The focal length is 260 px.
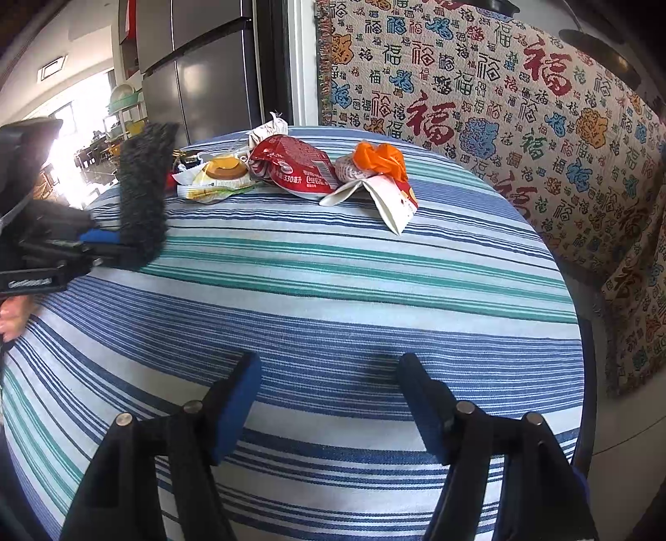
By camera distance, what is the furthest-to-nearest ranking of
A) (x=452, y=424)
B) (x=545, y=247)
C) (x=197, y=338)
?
(x=545, y=247) > (x=197, y=338) > (x=452, y=424)

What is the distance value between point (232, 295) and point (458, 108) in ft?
1.787

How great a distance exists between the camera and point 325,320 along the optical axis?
0.134m

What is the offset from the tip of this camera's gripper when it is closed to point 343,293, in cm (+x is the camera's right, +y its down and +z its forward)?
(0.7, -3.3, 1.6)

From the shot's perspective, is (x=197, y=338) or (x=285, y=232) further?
(x=285, y=232)

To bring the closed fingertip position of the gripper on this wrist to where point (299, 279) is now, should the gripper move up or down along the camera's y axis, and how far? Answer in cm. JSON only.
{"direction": "up", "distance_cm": 4.0}

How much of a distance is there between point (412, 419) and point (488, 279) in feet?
0.369

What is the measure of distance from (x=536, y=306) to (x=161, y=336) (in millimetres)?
245

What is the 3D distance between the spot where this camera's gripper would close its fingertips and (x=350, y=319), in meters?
0.022

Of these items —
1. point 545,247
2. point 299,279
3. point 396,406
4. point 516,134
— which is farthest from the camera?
point 516,134

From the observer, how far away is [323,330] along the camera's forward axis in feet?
0.426

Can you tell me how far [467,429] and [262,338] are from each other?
0.101m

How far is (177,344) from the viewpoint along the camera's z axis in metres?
0.121

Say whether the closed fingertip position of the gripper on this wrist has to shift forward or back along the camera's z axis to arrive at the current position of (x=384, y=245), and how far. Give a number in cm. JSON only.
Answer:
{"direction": "forward", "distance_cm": 4.4}

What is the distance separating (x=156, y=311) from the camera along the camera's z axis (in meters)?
0.135

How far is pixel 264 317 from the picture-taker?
13.5cm

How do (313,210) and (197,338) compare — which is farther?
(313,210)

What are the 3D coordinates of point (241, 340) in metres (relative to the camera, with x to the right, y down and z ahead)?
(-0.045, 0.028, 0.125)

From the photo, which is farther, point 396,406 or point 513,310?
point 513,310

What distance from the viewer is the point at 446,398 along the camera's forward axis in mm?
77

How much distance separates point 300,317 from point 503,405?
4.68 inches

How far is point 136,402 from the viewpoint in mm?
96

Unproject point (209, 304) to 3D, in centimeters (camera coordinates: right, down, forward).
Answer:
(-7.0, 1.1, 13.9)

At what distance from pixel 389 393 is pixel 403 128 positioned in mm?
567

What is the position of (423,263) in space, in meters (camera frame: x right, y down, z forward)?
(0.063, -0.015, 0.162)

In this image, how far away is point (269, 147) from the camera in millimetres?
189

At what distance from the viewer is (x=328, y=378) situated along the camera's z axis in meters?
0.113
